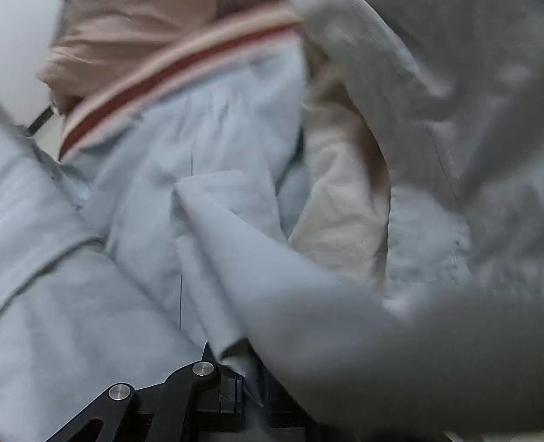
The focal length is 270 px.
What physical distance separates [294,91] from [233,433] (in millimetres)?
226

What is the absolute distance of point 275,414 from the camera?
0.187 ft

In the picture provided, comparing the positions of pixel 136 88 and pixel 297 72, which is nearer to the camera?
pixel 297 72

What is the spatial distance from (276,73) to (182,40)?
0.297 metres

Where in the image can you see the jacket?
(217, 225)

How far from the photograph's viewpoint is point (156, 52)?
0.386m

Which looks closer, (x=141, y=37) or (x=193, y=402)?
(x=193, y=402)

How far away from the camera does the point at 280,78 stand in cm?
21.7

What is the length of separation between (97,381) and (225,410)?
0.190 ft

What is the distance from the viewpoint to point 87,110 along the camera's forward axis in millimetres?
362

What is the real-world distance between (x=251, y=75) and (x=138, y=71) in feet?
0.892

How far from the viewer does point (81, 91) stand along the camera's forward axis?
37.7 cm

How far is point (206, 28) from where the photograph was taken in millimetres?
388

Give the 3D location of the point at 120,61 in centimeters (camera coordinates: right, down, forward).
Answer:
(-27.0, -31.2, 37.6)

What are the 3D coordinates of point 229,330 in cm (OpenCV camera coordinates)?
(-1.4, 3.6, 8.1)

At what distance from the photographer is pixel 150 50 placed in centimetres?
38.9

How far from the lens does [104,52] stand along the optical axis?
0.345 metres

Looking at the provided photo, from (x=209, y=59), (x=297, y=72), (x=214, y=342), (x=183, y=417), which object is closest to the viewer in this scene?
(x=183, y=417)
